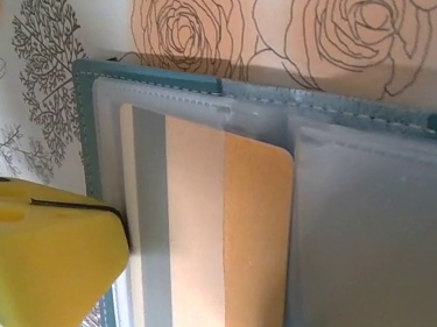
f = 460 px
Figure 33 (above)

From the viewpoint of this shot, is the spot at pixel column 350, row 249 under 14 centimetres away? Yes.
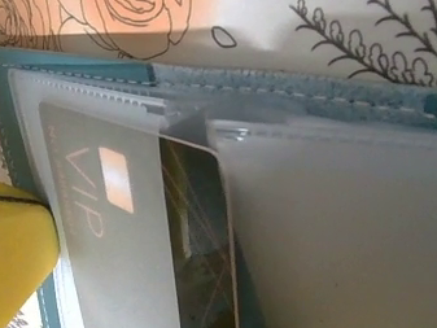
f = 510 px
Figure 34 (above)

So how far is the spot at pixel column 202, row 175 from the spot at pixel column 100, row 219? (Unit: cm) It's about 3.5 centimetres.
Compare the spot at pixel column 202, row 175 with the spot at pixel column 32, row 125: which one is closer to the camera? The spot at pixel column 202, row 175, it seems.
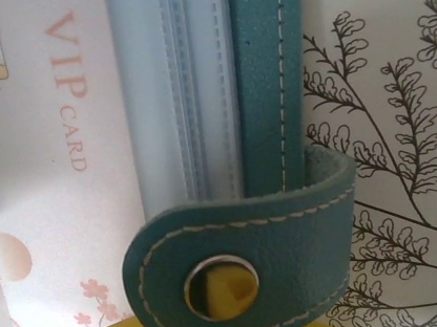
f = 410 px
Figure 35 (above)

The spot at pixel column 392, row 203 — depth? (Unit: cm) It's roughly 8.2 centimetres from the lens.
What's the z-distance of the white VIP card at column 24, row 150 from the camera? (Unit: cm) About 8.3 centimetres.
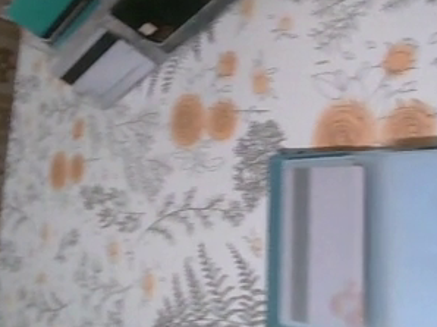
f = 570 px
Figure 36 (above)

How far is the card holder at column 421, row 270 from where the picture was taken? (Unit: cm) Depth: 26.9 centimetres.
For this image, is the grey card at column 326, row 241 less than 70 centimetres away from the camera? Yes.
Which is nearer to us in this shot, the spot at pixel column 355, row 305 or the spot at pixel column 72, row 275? The spot at pixel column 355, row 305 sits closer.
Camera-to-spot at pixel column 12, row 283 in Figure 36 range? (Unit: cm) About 65.8 centimetres.
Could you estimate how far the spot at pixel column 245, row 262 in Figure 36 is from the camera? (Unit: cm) Maybe 37.4 centimetres.
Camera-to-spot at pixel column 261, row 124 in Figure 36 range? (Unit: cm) I'd say 37.1 centimetres.
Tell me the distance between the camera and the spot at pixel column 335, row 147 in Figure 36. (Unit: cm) About 32.4 centimetres from the camera.
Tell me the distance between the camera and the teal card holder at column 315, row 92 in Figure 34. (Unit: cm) About 6.8 centimetres.
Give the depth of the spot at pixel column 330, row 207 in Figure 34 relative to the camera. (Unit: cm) Close to 6.7 centimetres.
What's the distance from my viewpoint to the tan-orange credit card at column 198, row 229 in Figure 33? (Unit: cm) Its depth is about 10.2 centimetres.
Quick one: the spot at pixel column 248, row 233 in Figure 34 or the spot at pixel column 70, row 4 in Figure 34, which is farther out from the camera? That would be the spot at pixel column 70, row 4 in Figure 34.
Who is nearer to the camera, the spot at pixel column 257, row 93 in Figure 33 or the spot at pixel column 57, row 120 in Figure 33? The spot at pixel column 257, row 93 in Figure 33 is closer.
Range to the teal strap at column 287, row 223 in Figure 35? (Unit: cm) About 5.4 centimetres from the camera.
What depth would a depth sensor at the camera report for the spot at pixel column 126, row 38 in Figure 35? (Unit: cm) 7.2 centimetres from the camera.
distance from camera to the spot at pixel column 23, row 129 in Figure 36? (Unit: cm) Around 67.2 centimetres.
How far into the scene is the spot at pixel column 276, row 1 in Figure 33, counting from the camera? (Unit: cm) Approximately 8.3 centimetres.
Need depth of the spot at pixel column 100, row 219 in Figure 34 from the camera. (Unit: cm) About 10.3 centimetres.
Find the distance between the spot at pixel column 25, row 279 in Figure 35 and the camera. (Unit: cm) That's 9.4 centimetres.
